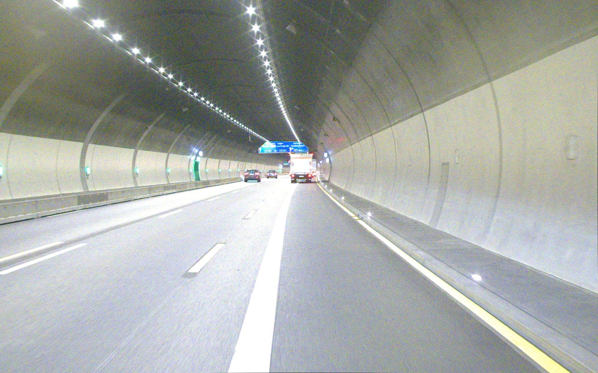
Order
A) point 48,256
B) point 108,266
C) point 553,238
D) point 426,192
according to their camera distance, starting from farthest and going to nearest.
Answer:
point 426,192 > point 48,256 > point 108,266 > point 553,238

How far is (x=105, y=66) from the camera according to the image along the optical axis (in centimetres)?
5334

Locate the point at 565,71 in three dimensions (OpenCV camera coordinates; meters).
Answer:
(3.66, -1.50, 14.56)

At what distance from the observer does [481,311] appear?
458 inches

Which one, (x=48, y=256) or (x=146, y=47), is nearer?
(x=48, y=256)

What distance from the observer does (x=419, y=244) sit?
817 inches

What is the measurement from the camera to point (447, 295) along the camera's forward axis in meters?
13.1

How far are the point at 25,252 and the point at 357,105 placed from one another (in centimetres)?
3583

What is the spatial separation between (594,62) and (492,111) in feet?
23.8

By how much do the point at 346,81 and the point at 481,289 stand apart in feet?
118

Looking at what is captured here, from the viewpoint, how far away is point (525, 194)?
17520 mm

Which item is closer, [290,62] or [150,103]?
[290,62]

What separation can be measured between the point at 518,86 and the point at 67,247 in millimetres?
8621

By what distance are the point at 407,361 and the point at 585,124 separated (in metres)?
6.51

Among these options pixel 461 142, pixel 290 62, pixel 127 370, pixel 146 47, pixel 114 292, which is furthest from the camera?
pixel 290 62

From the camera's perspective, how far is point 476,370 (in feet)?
26.9

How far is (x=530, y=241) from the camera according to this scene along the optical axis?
53.2ft

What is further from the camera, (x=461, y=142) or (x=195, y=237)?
(x=461, y=142)

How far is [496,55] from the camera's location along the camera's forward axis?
18499 millimetres

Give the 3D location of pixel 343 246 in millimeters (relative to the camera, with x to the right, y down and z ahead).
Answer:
(918, 1249, 21038)

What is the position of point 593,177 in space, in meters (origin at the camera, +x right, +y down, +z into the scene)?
(3.78, -0.06, 13.60)

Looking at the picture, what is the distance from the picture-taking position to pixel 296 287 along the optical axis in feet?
45.1

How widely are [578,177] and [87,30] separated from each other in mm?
32987
